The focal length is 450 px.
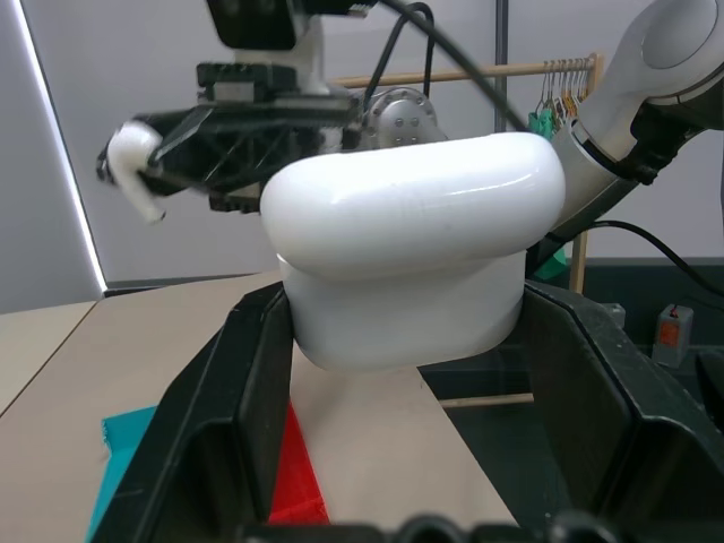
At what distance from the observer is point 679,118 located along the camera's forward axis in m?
0.265

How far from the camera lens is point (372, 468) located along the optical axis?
302 millimetres

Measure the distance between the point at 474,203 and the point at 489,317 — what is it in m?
0.029

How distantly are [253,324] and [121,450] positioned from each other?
336mm

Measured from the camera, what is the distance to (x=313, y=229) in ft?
0.236

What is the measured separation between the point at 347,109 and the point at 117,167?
0.091 metres

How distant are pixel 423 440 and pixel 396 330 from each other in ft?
0.841

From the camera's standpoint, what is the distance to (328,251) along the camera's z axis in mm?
73

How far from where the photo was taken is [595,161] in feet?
1.014

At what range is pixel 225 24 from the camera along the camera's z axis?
179 mm

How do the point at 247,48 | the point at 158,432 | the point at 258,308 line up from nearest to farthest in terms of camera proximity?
the point at 158,432
the point at 258,308
the point at 247,48

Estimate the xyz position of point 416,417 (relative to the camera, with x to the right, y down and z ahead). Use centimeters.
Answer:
(4.2, 11.2, 34.4)

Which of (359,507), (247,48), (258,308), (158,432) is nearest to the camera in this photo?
(158,432)

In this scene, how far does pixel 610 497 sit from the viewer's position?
6.4 centimetres

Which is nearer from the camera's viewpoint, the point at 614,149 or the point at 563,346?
the point at 563,346

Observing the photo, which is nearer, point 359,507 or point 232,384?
point 232,384

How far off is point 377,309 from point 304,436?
0.918 feet

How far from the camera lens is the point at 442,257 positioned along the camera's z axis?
7.8cm

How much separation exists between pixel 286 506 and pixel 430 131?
26.2 centimetres

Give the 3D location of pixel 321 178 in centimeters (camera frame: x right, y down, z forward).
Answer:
(-0.7, -1.6, 7.3)

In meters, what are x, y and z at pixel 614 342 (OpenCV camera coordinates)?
(0.040, 0.011, 0.070)

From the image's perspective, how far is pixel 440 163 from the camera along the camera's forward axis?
0.241ft

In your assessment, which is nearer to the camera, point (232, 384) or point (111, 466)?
point (232, 384)
